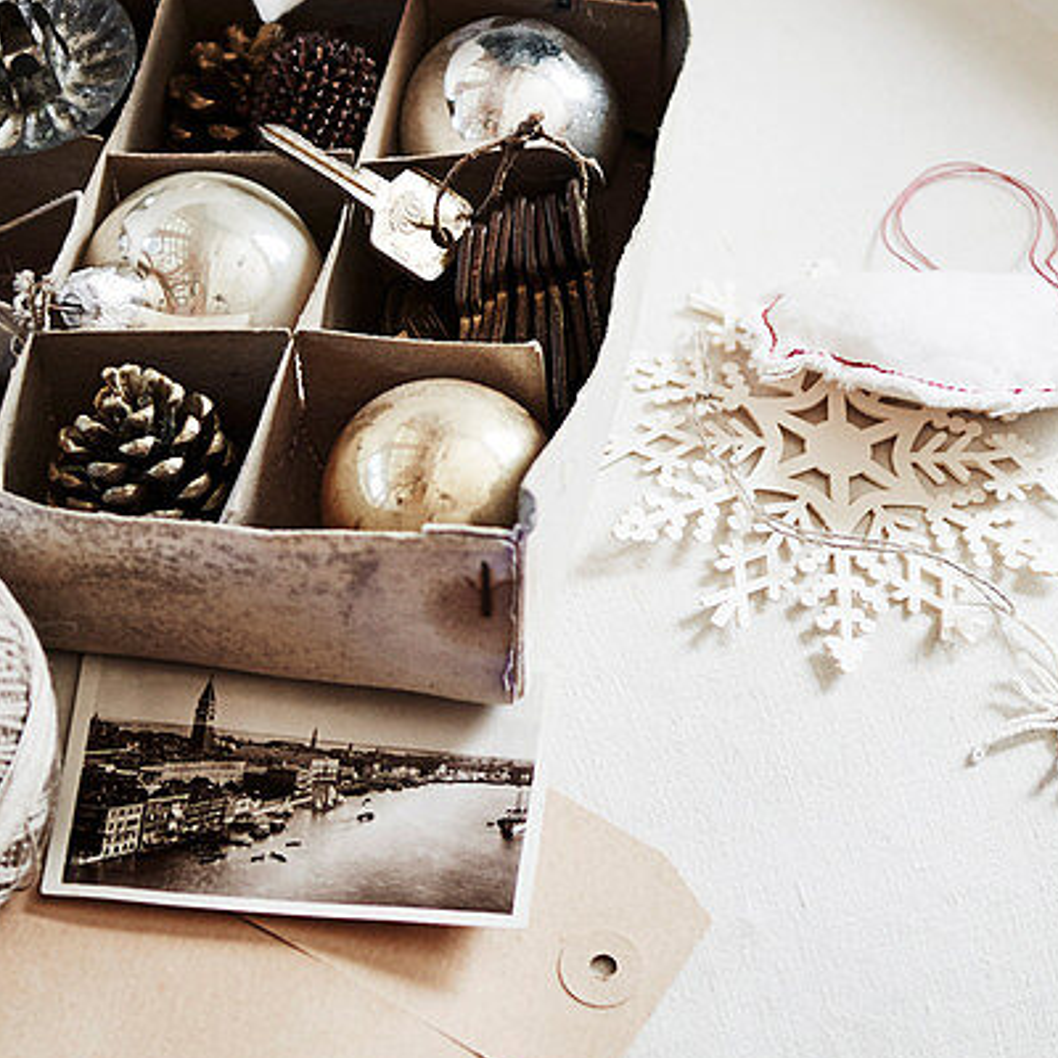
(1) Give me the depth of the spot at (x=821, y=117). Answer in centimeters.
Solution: Approx. 68.0cm.
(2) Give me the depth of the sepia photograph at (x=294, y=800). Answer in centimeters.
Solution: Approx. 56.3cm.
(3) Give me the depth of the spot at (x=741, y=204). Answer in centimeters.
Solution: Approx. 66.3cm.
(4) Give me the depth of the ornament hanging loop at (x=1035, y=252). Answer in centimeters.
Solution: Approx. 65.4cm.
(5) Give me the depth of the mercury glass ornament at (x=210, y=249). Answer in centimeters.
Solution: Approx. 60.1cm.
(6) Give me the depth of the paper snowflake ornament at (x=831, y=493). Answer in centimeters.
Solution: Approx. 61.8cm.
